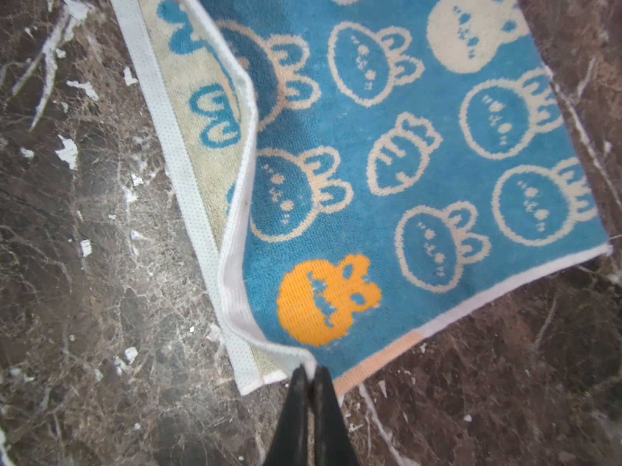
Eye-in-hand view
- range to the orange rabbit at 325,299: 15.7 cm
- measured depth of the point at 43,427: 14.5 cm
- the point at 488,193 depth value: 17.5 cm
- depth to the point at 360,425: 16.3 cm
